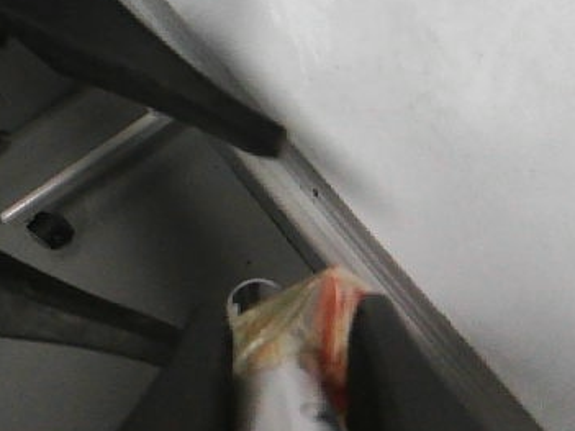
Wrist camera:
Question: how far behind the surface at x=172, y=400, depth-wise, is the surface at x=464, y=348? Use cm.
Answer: 15.1

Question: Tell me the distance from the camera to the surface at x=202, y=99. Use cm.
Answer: 16.4

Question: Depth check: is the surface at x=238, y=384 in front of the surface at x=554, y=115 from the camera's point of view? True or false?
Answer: True

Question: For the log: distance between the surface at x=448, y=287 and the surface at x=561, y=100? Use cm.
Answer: 6.5

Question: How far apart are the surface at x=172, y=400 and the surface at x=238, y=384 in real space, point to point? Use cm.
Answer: 1.3

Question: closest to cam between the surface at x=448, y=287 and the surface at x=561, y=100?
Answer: surface at x=561, y=100

